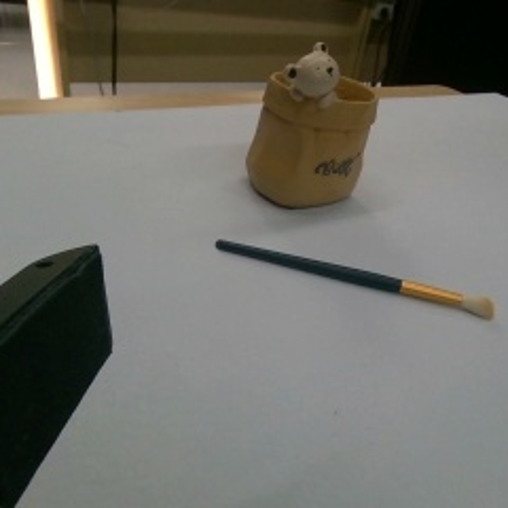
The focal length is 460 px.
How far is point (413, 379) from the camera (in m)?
0.213
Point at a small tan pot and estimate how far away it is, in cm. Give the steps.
Pixel: (305, 153)
Edge pixels: (259, 127), (363, 155)
Apparent span = sqrt((363 - 259)**2 + (155 - 127)**2) = 108 px
Physical span ~ 7.5 cm
Distance = focal length * physical span / apparent span = 460 * 7.5 / 108 = 31.9 cm
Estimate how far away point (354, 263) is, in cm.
28.3
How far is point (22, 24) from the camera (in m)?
3.121
